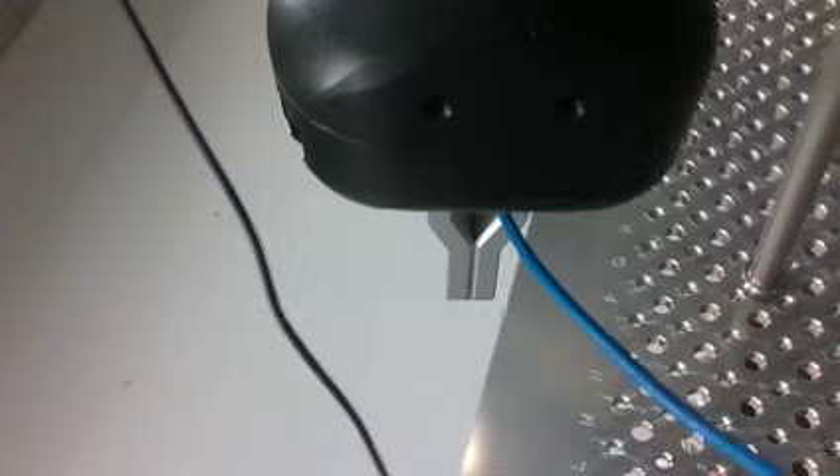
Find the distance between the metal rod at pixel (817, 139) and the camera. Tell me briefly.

Depth: 18.7 centimeters.

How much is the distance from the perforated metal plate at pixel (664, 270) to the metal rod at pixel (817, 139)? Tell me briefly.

Somewhere around 11.6 centimeters.

